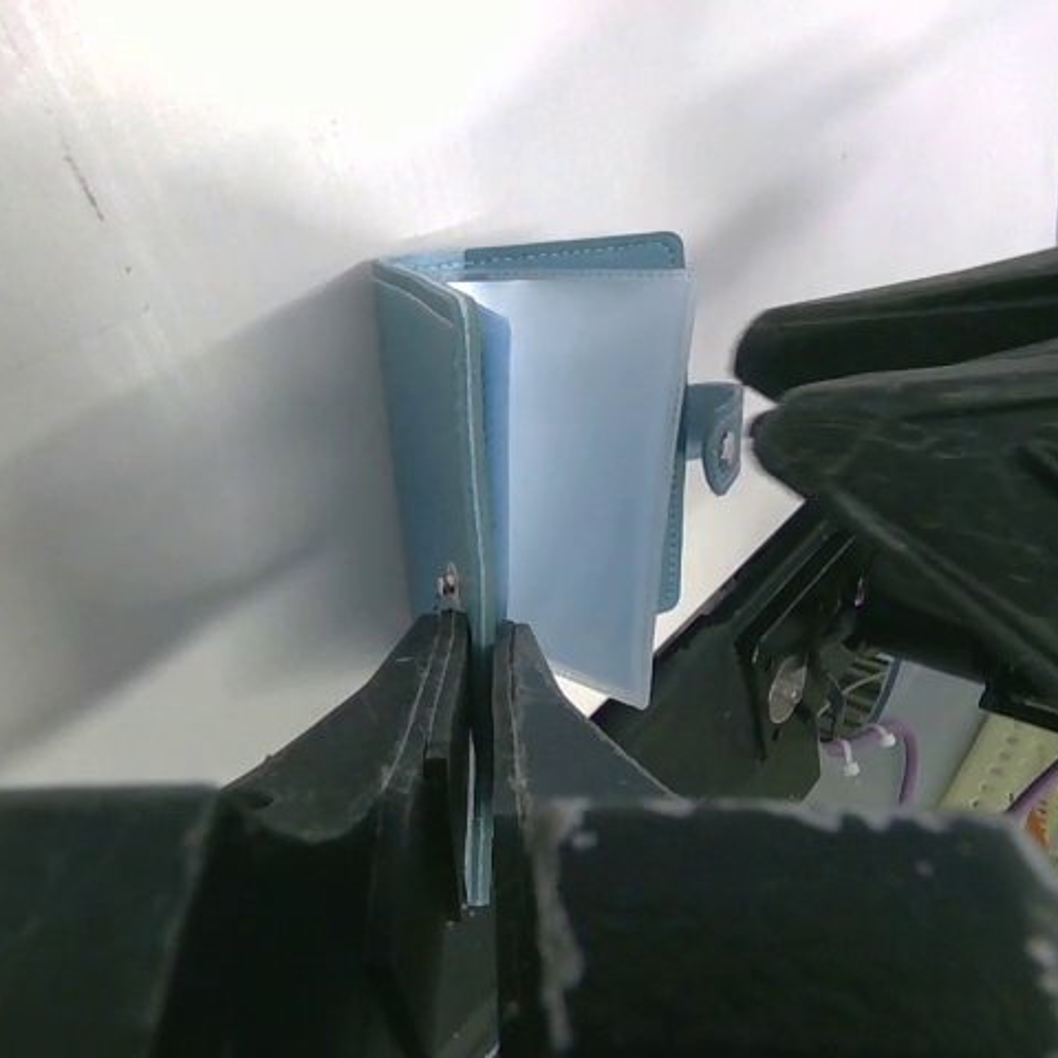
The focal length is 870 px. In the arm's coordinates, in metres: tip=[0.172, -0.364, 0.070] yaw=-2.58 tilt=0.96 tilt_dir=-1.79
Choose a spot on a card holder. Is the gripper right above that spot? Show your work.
Card holder: at (549, 419)
Where the gripper would land: (295, 552)
Gap right in the picture ~ 0.050 m
Gap up in the picture ~ 0.027 m
Picture right, in the arm's axes = (cos(yaw), sin(yaw)) = (cos(-2.58), sin(-2.58)) = (-0.846, -0.533)
Picture up, in the arm's axes = (-sin(yaw), cos(yaw)) = (0.533, -0.846)
Move = gap right * picture right + gap up * picture up = 0.050 * (-0.846, -0.533) + 0.027 * (0.533, -0.846) = (-0.028, -0.049) m
Target = tip + move = (0.172, -0.364) + (-0.028, -0.049) = (0.144, -0.413) m
Length of the move = sqrt((-0.028)**2 + (-0.049)**2) = 0.056 m
Lined up (within 0.02 m)? 0.056 >= 0.02, so no
